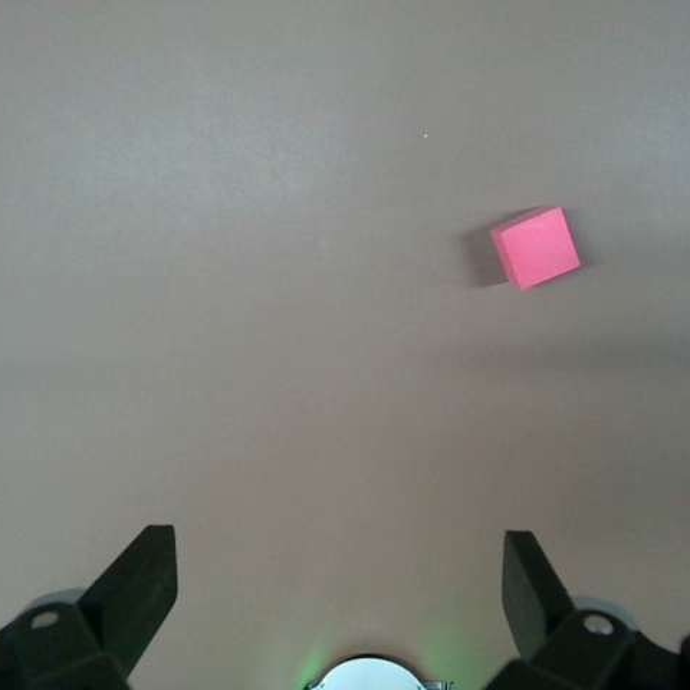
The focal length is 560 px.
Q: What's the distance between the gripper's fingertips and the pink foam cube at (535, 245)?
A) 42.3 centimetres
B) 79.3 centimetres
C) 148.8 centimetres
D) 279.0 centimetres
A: A
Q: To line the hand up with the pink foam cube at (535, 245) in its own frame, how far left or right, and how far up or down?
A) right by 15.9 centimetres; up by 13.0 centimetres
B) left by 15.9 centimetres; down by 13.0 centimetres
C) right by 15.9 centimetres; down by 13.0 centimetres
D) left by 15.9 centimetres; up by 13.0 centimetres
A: A
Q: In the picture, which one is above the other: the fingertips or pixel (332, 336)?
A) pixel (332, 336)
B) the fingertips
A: A
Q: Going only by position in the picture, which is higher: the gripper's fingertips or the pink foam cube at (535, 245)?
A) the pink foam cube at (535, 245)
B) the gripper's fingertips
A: A
